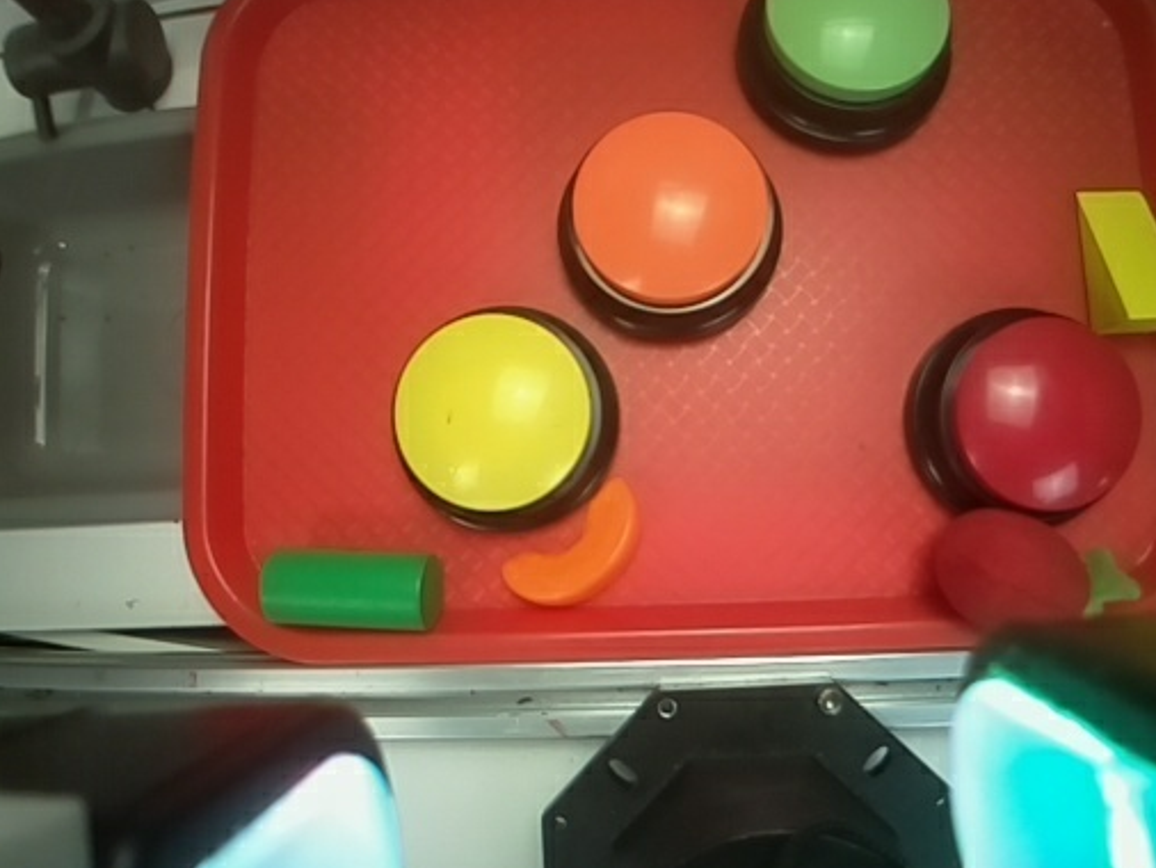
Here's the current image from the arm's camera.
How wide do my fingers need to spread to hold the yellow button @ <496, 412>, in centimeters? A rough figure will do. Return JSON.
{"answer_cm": 7}
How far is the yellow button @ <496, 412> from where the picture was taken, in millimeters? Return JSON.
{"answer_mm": 252}
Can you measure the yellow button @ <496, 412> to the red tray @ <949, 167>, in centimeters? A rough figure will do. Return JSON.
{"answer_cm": 21}
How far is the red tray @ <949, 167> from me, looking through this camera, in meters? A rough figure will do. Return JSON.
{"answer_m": 0.30}
